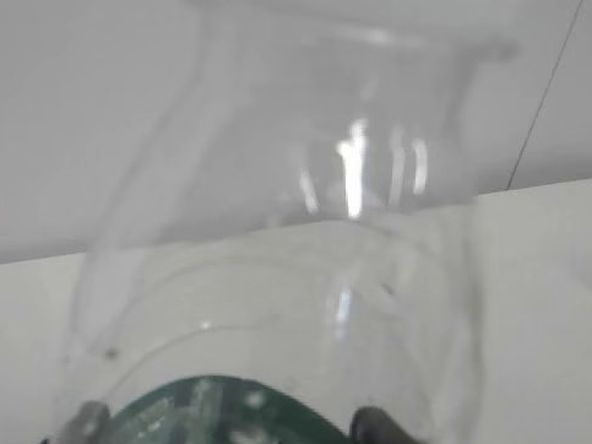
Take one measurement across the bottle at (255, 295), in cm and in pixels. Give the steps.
Physical size ~ 20.1 cm
Edges: (78, 288), (478, 305)
Size in pixels = sqrt((478 - 78)**2 + (305 - 288)**2) = 400 px
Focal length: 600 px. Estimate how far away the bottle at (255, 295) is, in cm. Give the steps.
Distance from the camera = focal length * physical size / size in pixels = 600 * 20.1 / 400 = 30.1 cm
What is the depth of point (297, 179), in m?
0.36
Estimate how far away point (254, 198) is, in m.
0.35
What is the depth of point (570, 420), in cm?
24.5
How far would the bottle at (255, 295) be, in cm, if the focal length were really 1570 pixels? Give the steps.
Distance from the camera = focal length * physical size / size in pixels = 1570 * 20.1 / 400 = 78.9 cm
